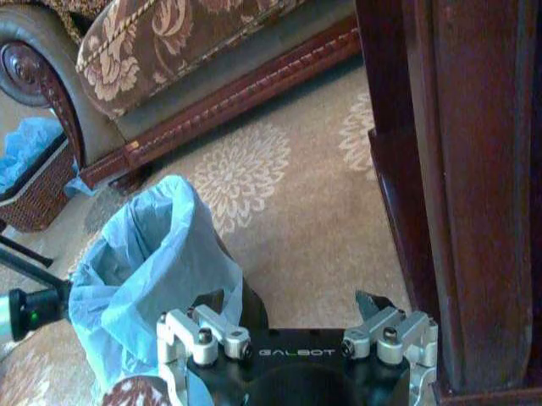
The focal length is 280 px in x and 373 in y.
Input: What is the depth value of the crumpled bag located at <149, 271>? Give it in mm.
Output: 350
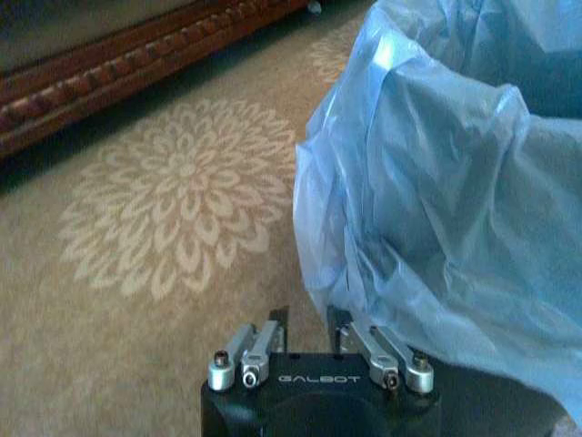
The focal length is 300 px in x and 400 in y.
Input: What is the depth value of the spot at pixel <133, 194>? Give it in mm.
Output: 538
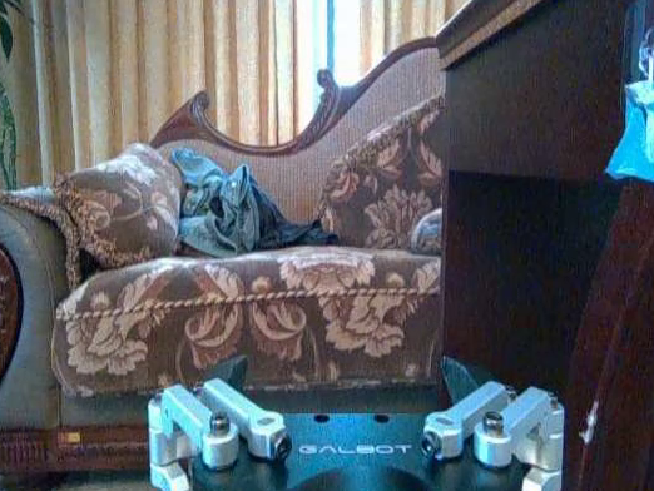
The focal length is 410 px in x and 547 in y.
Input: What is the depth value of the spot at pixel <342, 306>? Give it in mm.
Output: 962
